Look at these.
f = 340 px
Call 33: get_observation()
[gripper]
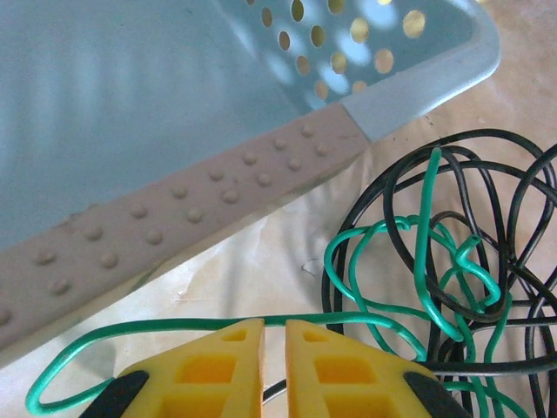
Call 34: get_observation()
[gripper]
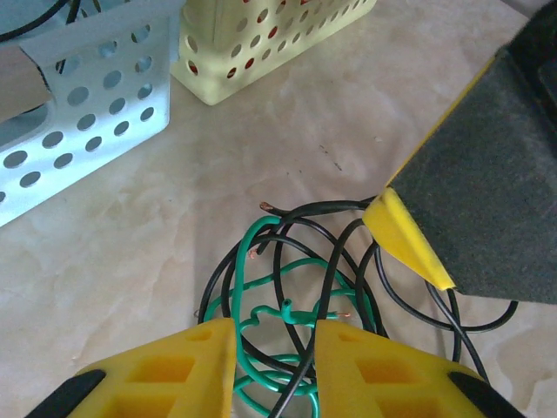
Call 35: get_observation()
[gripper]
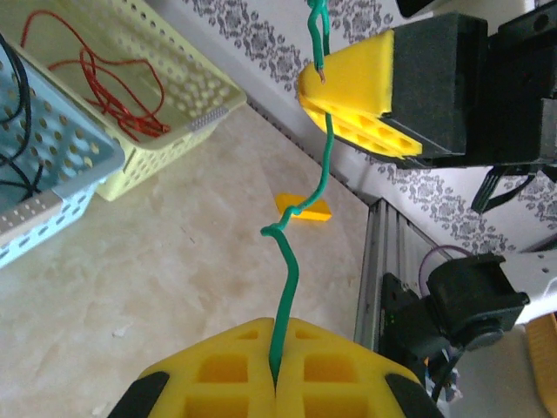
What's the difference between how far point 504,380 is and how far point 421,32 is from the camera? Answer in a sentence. Point 504,380 is farther from the camera than point 421,32 by 16.0 in.
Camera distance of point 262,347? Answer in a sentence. Relative to the camera, point 262,347 sits at a depth of 2.9 in.
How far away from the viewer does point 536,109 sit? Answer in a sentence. Point 536,109 appears at a camera distance of 5.2 in.
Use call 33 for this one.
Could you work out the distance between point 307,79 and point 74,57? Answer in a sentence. The 3D distance between point 307,79 and point 74,57 comes to 4.0 in.
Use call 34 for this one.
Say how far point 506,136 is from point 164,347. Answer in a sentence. Taking depth into account, point 506,136 and point 164,347 are 3.3 in apart.
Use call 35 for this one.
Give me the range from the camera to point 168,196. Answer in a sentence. Point 168,196 lies at roughly 14.2 in from the camera.
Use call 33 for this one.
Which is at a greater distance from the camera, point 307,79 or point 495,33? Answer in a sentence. Of the pair point 307,79 and point 495,33, the one farther out is point 307,79.
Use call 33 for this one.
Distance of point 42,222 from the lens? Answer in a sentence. Looking through the camera, point 42,222 is about 4.7 in away.
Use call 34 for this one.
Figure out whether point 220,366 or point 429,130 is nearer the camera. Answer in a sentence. Between point 429,130 and point 220,366, the one closer to the camera is point 220,366.
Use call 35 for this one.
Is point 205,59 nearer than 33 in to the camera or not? Yes
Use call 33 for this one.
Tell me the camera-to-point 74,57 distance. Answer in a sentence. The camera is separated from point 74,57 by 5.7 in.
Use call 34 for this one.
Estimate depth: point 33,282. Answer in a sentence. The z-distance from the camera to point 33,282 is 5.7 in.
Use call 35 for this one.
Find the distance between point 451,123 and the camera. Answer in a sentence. The camera sees point 451,123 at a depth of 5.7 in.
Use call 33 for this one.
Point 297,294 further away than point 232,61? No
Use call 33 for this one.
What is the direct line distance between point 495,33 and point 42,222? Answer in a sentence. From point 495,33 to point 42,222 it is 6.0 in.
